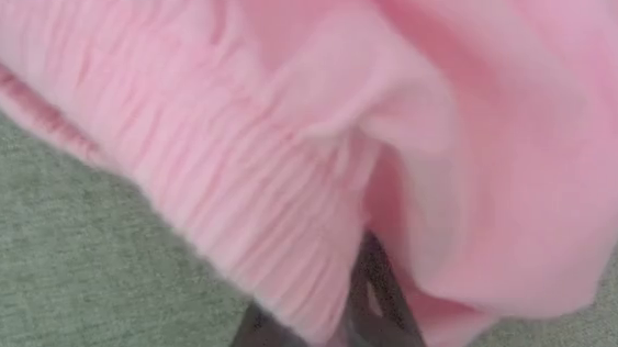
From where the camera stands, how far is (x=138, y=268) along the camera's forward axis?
0.126 metres

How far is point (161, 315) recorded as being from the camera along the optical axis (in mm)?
126

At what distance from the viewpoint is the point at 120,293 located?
0.124 metres

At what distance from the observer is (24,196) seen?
0.125 meters

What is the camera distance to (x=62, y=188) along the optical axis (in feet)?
0.416

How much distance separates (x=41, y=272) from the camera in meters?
0.122

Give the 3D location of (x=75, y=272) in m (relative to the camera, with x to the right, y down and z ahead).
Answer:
(-0.052, 0.022, 0.123)

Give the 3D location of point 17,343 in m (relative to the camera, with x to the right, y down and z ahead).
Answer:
(-0.063, 0.037, 0.118)

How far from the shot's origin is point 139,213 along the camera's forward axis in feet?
0.422

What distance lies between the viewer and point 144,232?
0.128 meters

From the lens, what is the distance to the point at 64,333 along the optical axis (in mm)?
120
